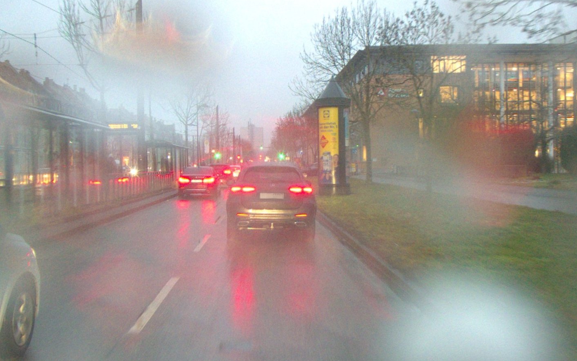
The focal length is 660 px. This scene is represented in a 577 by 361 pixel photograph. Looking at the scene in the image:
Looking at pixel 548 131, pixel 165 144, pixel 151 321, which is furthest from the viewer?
pixel 548 131

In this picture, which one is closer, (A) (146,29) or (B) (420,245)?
(B) (420,245)

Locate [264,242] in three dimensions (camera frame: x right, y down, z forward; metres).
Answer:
(-0.46, 1.15, 12.89)

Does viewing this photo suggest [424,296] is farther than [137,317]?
Yes

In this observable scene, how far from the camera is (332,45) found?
118 feet

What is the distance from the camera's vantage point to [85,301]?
7.61m

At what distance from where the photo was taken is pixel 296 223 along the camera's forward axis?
12.9 metres

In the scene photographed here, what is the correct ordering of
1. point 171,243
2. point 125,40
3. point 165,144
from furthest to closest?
point 165,144, point 125,40, point 171,243

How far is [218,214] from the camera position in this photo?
12.8 m

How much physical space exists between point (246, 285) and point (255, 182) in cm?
189

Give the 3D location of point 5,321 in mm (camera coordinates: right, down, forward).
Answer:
(-2089, 995, 4936)

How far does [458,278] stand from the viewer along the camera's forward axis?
8.04 metres

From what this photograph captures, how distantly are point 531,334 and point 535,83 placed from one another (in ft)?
129

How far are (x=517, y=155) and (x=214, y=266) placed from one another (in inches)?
1668

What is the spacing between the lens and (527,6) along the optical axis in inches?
548

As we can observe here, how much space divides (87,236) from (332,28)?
24478 mm

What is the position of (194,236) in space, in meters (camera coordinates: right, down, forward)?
(-1.81, 1.02, 12.82)

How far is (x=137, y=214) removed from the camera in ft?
69.6

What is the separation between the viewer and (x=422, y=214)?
1788 cm

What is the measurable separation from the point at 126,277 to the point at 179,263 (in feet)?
4.70

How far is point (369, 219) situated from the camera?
54.6 feet

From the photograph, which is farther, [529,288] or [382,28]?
[382,28]

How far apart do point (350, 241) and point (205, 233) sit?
2.82 meters
